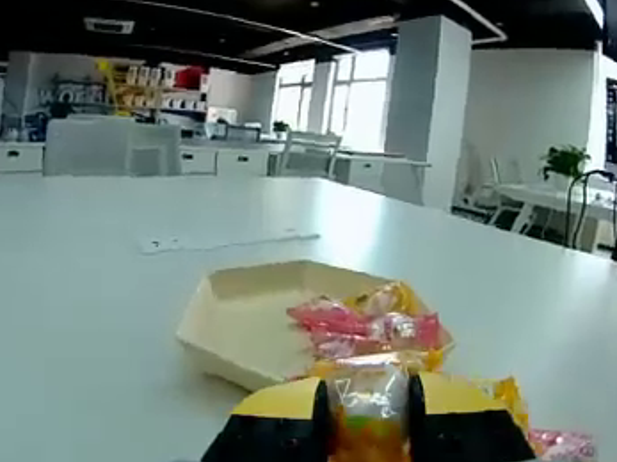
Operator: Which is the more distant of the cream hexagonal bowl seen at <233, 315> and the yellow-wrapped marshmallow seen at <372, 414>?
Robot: The cream hexagonal bowl lies farther out.
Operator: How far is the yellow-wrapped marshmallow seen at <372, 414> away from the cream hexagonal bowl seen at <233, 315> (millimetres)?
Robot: roughly 246mm
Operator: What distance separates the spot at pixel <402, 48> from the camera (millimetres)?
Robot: Its depth is about 4107mm.
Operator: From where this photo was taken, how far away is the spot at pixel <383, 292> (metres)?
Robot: Around 0.33m.
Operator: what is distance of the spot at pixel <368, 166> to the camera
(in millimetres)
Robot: 3268mm from the camera.
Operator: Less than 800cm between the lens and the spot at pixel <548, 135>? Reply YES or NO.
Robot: YES
